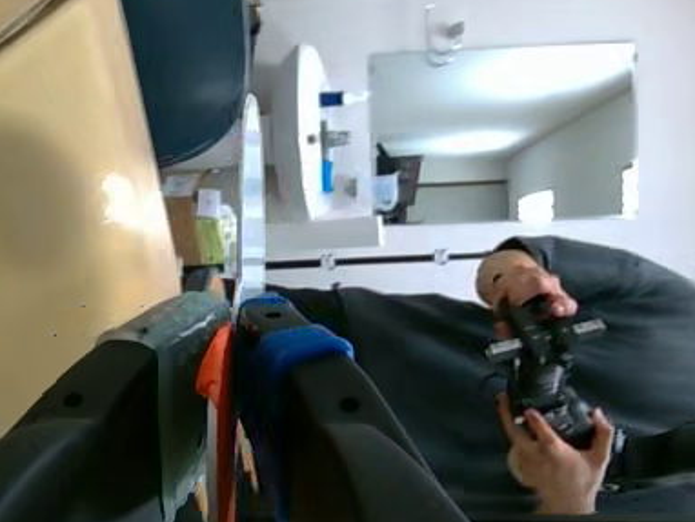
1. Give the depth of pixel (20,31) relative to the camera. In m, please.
0.141
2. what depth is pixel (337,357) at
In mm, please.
101
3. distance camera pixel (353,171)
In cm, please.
262.5
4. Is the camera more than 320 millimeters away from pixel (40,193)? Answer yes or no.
No.
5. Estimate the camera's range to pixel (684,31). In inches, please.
100.6
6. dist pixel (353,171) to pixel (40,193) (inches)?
98.3
